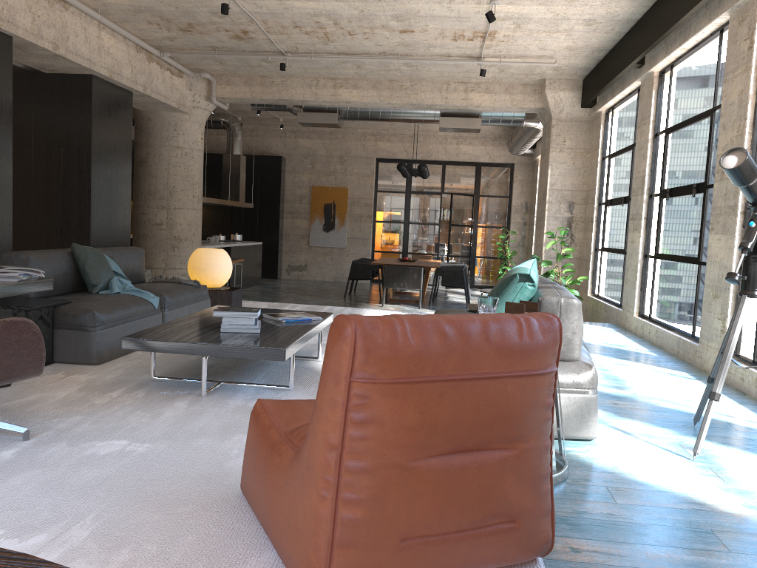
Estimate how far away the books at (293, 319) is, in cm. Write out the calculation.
Endpoints: (263, 318), (322, 320)
Physical size: about 40.1 cm
Size in pixels = sqrt((322 - 263)^2 + (320 - 318)^2) = 59 px
Focal length: about 660 px
Depth = focal length * physical size / size in pixels = 660 * 40.1 / 59 = 448.6 cm
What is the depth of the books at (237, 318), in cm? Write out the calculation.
Endpoints: (212, 312), (261, 313)
Physical size: about 29.5 cm
Size in pixels = sqrt((261 - 212)^2 + (313 - 312)^2) = 49 px
Depth = focal length * physical size / size in pixels = 660 * 29.5 / 49 = 397.3 cm
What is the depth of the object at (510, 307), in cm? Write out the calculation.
Endpoints: (478, 304), (539, 305)
Physical size: about 25.8 cm
Size in pixels = sqrt((539 - 478)^2 + (305 - 304)^2) = 61 px
Depth = focal length * physical size / size in pixels = 660 * 25.8 / 61 = 279.1 cm
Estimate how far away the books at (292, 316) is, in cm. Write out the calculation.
Endpoints: (263, 317), (319, 316)
Physical size: about 38.5 cm
Size in pixels = sqrt((319 - 263)^2 + (317 - 316)^2) = 56 px
Depth = focal length * physical size / size in pixels = 660 * 38.5 / 56 = 453.8 cm
